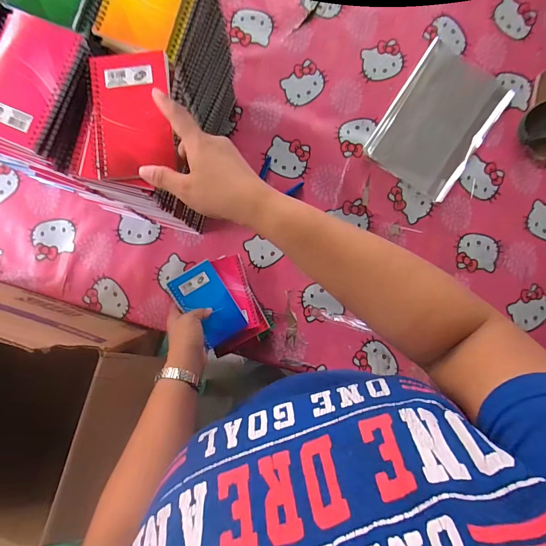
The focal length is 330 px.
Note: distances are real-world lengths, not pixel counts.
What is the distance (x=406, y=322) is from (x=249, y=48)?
601 mm

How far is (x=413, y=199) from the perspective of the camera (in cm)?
63.5

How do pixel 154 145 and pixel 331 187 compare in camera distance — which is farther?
pixel 331 187

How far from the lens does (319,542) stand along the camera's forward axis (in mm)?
187

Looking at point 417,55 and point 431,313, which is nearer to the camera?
point 431,313

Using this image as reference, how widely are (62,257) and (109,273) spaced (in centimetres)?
9.1

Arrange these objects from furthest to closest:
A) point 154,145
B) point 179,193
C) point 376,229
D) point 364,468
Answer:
point 376,229, point 154,145, point 179,193, point 364,468

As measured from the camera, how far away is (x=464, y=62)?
2.066 ft

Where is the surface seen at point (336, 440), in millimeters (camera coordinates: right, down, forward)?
(43, 113, 225)

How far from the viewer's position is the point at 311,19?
63.3cm

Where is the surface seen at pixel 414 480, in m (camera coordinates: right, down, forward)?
(0.079, 0.116, 0.187)

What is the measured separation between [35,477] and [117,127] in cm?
52.8

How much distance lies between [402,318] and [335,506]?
0.151 m

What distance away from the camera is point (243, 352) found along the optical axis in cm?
61.2

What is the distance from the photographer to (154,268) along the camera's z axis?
62.6 centimetres

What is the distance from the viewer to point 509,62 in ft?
2.081

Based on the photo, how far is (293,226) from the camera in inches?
11.77

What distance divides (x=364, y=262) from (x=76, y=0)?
416 mm

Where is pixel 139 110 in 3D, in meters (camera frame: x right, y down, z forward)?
(-0.142, -0.173, 0.356)

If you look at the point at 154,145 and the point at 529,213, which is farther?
the point at 529,213

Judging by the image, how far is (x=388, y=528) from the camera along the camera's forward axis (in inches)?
6.97

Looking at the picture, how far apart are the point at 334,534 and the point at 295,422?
0.242 feet

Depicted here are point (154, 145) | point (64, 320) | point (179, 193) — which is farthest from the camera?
point (64, 320)
